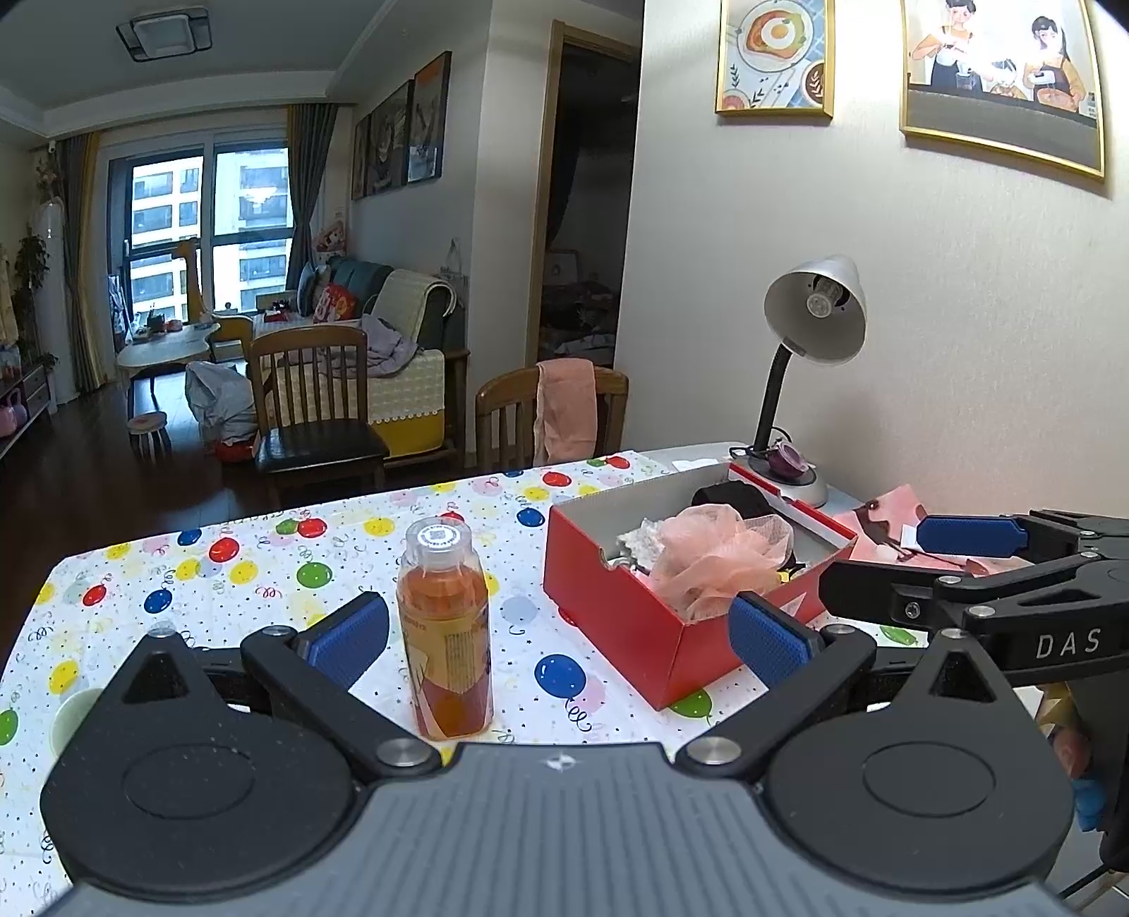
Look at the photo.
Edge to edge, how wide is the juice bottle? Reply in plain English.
My estimate is 6.0cm.
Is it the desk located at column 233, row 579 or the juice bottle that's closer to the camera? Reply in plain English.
It looks like the juice bottle is nearer.
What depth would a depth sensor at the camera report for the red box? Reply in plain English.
It's roughly 44.7cm from the lens.
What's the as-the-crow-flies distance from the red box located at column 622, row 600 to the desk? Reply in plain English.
I get 43.8cm.
